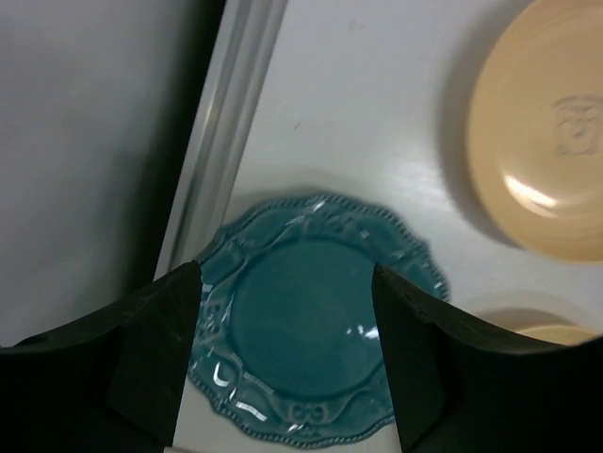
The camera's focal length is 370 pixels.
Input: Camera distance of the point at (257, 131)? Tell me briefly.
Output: I'd say 26.7 cm.
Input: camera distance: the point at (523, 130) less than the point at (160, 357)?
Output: no
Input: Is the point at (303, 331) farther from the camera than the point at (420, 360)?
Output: yes
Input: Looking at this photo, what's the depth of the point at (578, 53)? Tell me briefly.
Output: That's 25.9 cm.
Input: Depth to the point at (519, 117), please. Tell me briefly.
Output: I'd say 26.2 cm.
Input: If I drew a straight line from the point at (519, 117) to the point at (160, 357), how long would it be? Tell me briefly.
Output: My estimate is 27.6 cm.
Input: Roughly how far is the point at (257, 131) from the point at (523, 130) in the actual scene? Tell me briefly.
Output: That's roughly 19.2 cm.
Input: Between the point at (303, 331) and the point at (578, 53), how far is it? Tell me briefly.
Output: Somewhere around 28.5 cm.
